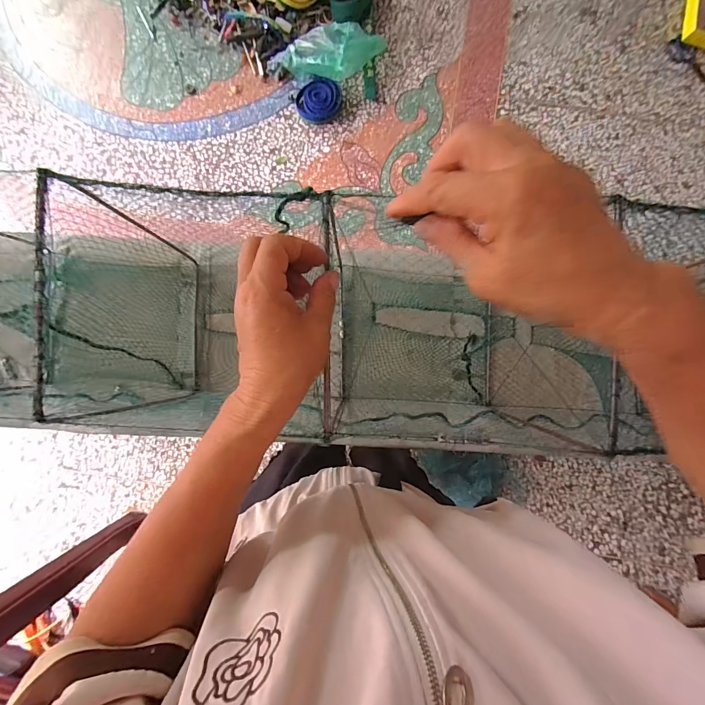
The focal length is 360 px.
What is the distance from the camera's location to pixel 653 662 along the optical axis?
168 millimetres

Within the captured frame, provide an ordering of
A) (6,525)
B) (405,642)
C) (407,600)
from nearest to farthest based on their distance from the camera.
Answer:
(405,642) → (407,600) → (6,525)

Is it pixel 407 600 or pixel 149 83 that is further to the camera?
pixel 149 83

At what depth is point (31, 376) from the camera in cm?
55.3

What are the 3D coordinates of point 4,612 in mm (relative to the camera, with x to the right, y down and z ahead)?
(-639, 477, 658)

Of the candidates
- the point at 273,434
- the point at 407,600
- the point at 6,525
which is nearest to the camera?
the point at 407,600

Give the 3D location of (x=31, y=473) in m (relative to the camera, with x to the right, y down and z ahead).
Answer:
(-1.054, 0.395, 1.177)

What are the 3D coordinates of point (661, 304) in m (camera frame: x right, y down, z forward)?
(0.137, -0.021, 0.160)

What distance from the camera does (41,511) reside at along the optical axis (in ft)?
3.84

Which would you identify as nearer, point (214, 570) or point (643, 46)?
point (214, 570)

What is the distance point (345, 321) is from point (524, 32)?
138.4 cm

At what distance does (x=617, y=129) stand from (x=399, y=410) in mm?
1375

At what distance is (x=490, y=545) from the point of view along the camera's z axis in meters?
0.25

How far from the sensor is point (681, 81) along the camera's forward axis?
120.9cm

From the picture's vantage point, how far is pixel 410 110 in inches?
48.98

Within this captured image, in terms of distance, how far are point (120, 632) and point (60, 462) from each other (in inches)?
50.83

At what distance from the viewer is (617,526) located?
120.7 centimetres

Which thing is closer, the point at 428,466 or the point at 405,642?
the point at 405,642

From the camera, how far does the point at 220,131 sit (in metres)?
1.25

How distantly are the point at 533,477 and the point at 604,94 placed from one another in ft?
4.35

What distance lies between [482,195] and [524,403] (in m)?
0.44

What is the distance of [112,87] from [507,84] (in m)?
1.38

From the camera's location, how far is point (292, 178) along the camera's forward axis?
4.086 feet
